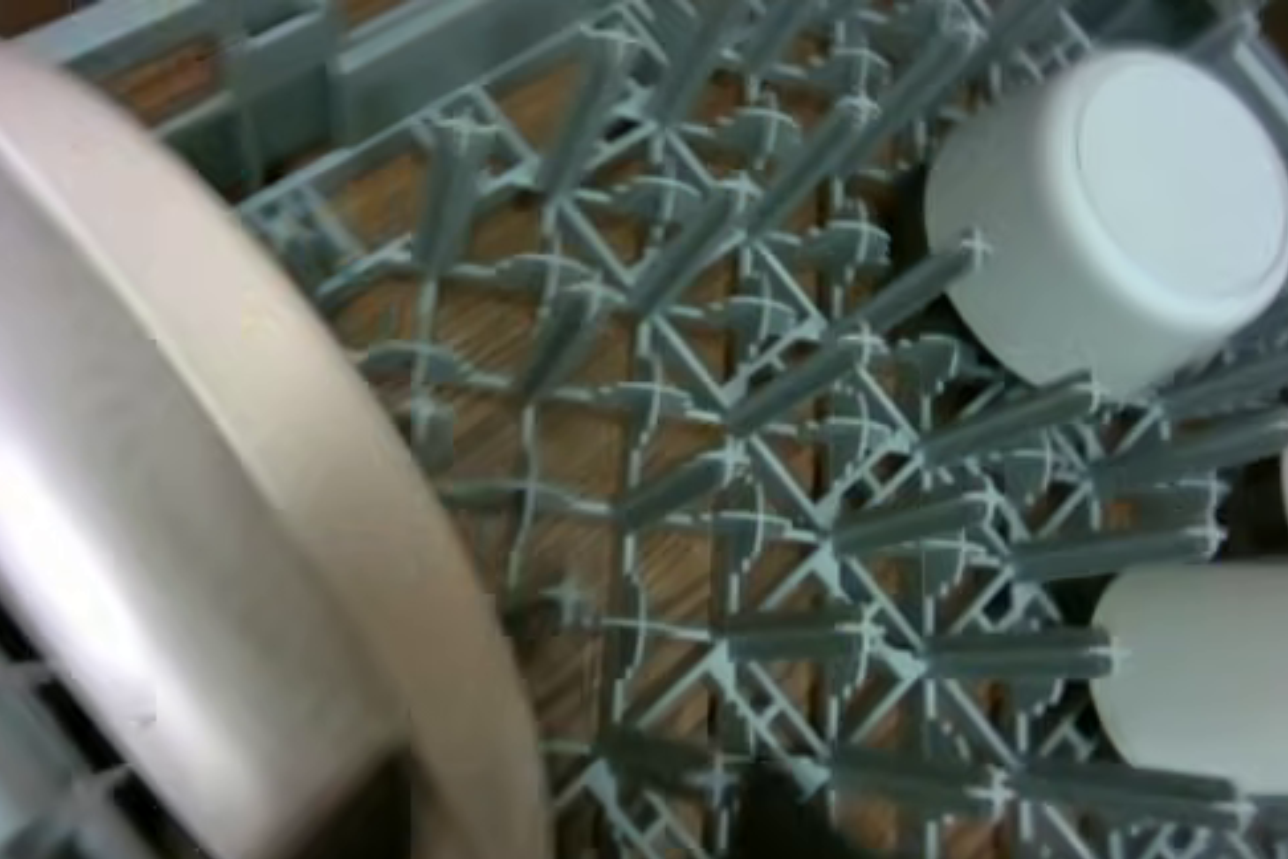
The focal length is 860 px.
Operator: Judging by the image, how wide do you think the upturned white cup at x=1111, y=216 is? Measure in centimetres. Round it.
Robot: 11 cm
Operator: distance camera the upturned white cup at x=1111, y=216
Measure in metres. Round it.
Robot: 0.25 m
